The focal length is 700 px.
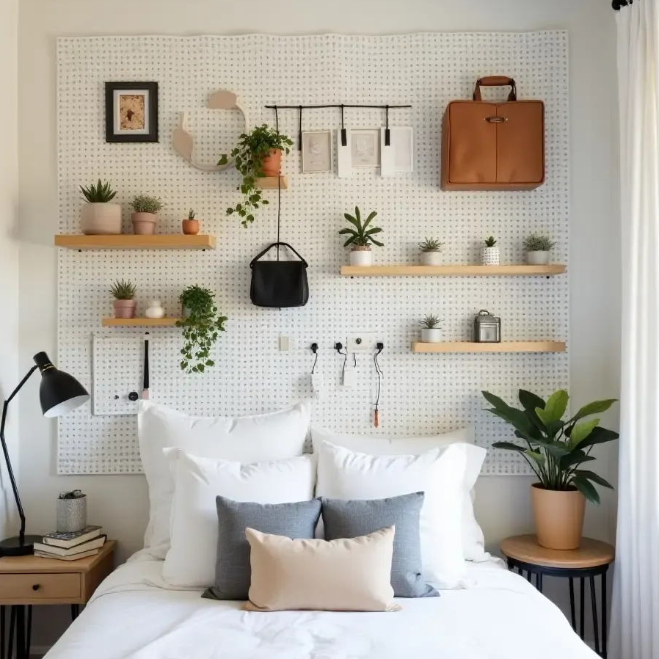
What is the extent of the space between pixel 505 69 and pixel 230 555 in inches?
89.8

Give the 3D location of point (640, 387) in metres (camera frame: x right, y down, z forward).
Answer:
(1.14, 0.21, 2.59)

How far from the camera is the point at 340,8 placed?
3.06 m

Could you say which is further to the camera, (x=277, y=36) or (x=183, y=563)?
(x=277, y=36)

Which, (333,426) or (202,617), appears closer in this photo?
(202,617)

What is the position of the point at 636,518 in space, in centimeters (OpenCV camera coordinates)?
(113, 70, 260)

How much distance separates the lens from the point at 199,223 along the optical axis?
3036 millimetres

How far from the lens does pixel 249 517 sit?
2344 millimetres

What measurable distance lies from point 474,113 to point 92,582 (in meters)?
2.41

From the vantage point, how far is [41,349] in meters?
3.06

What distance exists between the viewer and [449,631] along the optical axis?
2.02 m

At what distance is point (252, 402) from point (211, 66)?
1.46m

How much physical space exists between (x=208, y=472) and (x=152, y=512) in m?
0.49

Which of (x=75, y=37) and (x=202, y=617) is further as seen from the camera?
(x=75, y=37)

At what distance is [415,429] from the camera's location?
3.04 meters

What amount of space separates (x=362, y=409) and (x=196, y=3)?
191 cm

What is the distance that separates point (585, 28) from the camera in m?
3.06

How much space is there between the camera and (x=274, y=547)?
2187mm

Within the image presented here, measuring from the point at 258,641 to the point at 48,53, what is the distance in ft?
8.38

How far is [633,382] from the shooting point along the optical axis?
8.62 feet

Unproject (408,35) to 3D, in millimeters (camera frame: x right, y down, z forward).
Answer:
(340, -1268, 3041)
